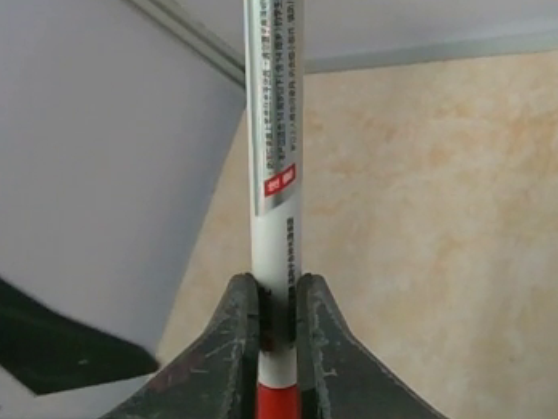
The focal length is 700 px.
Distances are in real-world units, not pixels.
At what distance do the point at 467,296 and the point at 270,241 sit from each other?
1.732 ft

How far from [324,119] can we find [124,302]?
34.9cm

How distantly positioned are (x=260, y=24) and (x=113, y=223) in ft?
2.63

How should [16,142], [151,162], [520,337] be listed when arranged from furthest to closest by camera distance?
[151,162] → [16,142] → [520,337]

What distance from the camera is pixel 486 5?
0.69 meters

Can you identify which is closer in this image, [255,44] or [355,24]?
[255,44]

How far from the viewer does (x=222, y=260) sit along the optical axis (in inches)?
34.05

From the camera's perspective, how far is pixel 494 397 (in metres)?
0.57

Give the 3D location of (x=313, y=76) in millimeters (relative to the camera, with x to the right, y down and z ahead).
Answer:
(45, -172, 893)

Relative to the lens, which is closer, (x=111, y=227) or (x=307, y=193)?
(x=307, y=193)

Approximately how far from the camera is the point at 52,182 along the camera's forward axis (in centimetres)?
82.9

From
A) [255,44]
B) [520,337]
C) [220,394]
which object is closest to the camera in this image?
[220,394]

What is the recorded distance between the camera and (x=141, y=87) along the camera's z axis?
909 millimetres

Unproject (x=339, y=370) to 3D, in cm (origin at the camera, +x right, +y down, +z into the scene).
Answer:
(0.8, 2.1, 9.1)

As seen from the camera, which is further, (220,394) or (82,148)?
(82,148)

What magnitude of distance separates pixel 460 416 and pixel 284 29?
533mm

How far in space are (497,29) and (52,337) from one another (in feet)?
1.96

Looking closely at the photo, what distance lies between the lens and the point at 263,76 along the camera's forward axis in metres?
0.12

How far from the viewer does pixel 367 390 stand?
0.277 feet

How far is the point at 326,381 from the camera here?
8.8cm

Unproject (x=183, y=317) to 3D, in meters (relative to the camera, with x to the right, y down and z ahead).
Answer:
(-0.117, 0.132, 0.869)

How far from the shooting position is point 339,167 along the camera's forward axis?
794 millimetres

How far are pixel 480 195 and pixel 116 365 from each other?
47.4 centimetres
